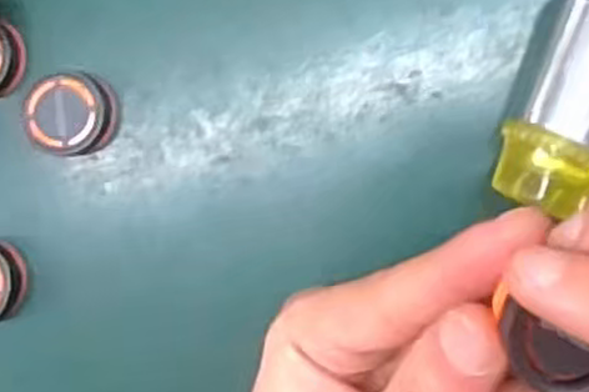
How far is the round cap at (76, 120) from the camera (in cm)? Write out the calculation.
Endpoints: (23, 115), (118, 115)
Actual size ≈ 2.9 cm
Size in the image = 118 - 23 = 95 px
Focal length ≈ 900 px
Depth = focal length × actual size / size in the image = 900 × 2.9 / 95 = 27.5 cm
